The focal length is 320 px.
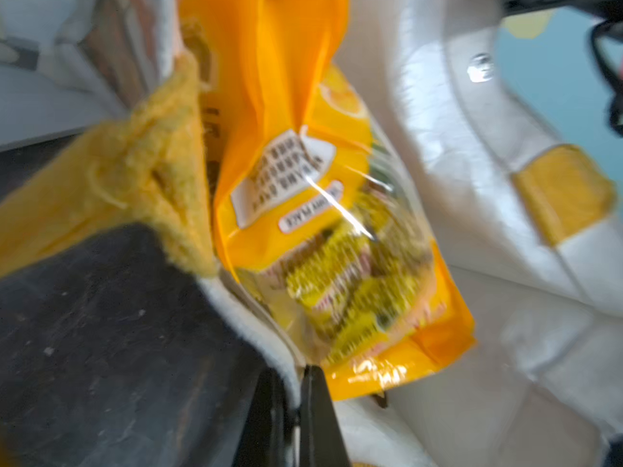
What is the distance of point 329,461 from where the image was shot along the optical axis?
6.6 cm

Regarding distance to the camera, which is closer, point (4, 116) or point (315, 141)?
point (315, 141)

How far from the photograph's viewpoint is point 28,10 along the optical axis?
0.263m

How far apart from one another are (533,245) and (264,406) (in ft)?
0.453

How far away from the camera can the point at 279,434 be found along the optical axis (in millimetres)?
73

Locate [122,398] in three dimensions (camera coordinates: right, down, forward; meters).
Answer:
(-0.112, 0.090, 0.192)

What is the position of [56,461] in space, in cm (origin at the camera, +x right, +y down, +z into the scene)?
(-12.8, 10.6, 16.4)

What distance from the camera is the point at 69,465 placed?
0.546 ft

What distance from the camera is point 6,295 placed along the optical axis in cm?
17.7

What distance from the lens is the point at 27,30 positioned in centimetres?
25.4

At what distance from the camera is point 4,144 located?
20.0cm

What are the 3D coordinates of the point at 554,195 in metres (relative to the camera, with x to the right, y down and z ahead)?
(0.105, -0.016, 0.147)

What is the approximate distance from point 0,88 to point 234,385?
0.266 m

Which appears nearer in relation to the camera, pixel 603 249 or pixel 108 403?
pixel 603 249

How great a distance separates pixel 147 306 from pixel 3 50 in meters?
0.201

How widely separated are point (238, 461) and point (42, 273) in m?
0.200

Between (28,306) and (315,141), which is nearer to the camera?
(315,141)

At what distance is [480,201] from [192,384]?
0.202 m

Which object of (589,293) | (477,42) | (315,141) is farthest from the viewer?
(589,293)

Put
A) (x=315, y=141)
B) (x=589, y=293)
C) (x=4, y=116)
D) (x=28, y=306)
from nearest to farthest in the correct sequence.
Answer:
(x=315, y=141)
(x=589, y=293)
(x=28, y=306)
(x=4, y=116)

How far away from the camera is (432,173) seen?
15.5 centimetres

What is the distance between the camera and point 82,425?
0.576 ft

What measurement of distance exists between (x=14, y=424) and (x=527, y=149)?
27.3cm
